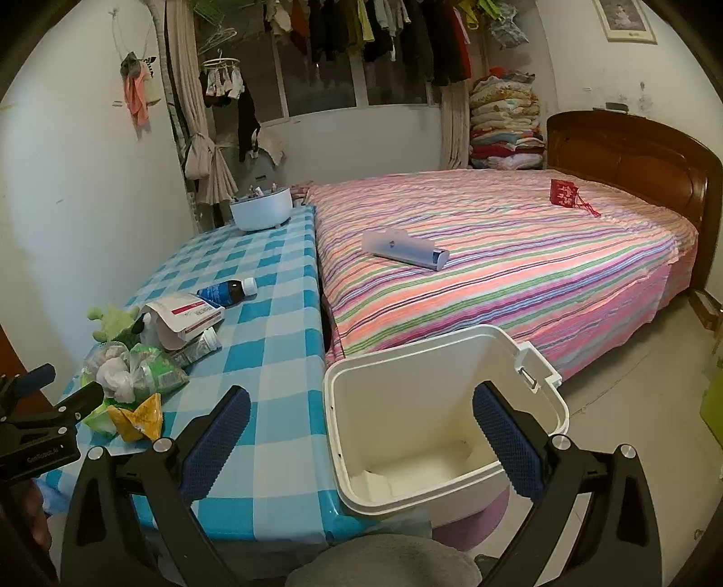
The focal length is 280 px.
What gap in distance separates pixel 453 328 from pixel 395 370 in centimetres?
14.8

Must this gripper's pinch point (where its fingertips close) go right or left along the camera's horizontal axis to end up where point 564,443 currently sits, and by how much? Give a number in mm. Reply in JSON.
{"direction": "right", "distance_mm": 59}

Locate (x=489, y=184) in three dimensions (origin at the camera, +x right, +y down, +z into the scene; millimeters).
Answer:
(598, -574, 1110)

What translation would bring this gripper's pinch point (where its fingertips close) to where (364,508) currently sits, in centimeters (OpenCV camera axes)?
(0.1, 11.1, 3.6)

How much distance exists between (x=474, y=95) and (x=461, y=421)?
119.56 inches

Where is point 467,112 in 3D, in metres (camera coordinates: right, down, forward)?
(1.078, -1.992, 2.164)

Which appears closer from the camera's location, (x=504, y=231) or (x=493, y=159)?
(x=504, y=231)

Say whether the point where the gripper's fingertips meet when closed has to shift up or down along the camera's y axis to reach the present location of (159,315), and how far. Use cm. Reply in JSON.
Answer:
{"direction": "up", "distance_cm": 2.6}

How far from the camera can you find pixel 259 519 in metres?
0.161

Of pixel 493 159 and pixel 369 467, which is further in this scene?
pixel 493 159

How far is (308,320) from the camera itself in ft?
1.285

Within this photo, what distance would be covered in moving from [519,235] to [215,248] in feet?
2.913

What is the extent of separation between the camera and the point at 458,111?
2.206 metres

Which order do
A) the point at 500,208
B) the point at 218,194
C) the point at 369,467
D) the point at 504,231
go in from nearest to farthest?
1. the point at 369,467
2. the point at 504,231
3. the point at 500,208
4. the point at 218,194

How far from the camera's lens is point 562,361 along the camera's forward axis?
539 millimetres

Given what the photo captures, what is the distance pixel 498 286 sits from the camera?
1.364ft

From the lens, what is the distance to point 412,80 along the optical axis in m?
2.185

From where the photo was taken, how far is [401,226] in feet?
2.159

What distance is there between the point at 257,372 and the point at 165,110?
1.799 meters

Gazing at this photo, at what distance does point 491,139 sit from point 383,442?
2.752m

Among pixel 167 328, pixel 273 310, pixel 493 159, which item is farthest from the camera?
pixel 493 159

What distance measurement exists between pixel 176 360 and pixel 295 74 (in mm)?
2912

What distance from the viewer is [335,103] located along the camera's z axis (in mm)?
2226

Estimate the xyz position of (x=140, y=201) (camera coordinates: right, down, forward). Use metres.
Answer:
(-1.023, -0.493, 0.916)

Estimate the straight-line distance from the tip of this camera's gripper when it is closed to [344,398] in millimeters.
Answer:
194

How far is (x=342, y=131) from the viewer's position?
7.799 ft
